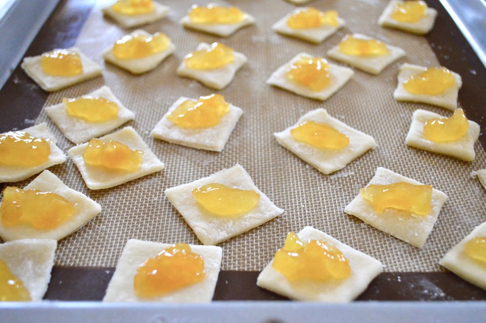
[request] The point at (145, 271) and the point at (477, 146): how much farther off is the second one? [centimeters]
[reply] 9.0cm.
[request] The glossy jam @ (310, 260) and the point at (266, 155): how much farther off is the second one? [centimeters]
[reply] 9.0cm.
[request] Camera distance of the square pastry dough @ (329, 287)? [centimeters]
[reply] 33.2cm.
[request] What depth does the camera see the point at (207, 261) at? [centimeters]
[reply] 34.6cm.
